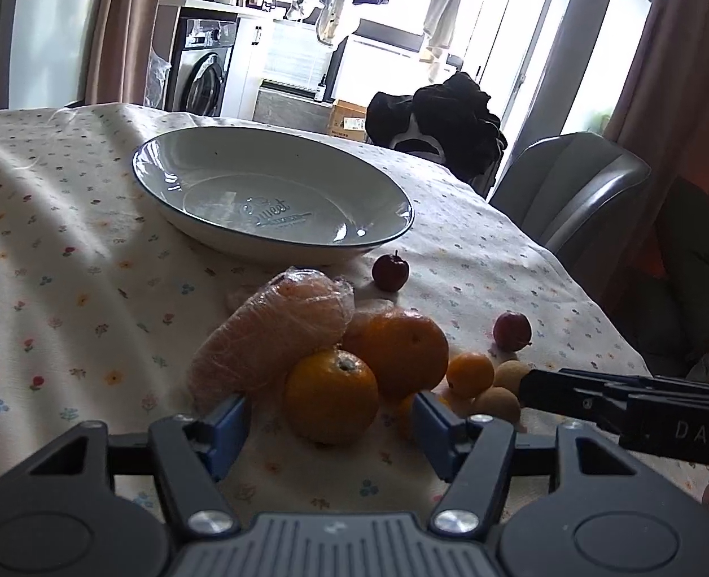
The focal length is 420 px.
farthest of the surface at (x=634, y=9) and the surface at (x=92, y=489): the surface at (x=634, y=9)
Euclidean distance the surface at (x=92, y=489) to the surface at (x=213, y=7): 1.918 m
the surface at (x=434, y=153)/the surface at (x=637, y=358) farther from lens: the surface at (x=434, y=153)
the surface at (x=213, y=7) depth (from camera): 1.419 m
depth to the surface at (x=472, y=207): 0.477 m
estimated depth of the surface at (x=656, y=109): 0.869 m
line length the surface at (x=634, y=9) to the surface at (x=434, y=153): 0.816 m
